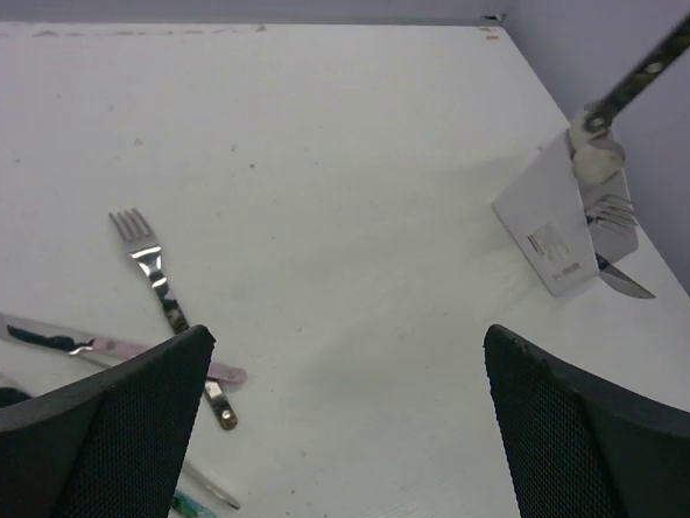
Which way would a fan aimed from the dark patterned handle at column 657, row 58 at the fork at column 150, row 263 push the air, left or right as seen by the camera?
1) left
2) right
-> 1) left
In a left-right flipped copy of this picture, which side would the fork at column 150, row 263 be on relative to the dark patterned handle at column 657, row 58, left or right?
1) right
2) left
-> 1) right
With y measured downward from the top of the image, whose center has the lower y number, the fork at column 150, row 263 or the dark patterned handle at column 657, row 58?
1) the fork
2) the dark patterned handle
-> 2) the dark patterned handle
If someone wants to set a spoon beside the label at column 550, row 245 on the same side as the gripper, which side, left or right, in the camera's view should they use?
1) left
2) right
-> 1) left
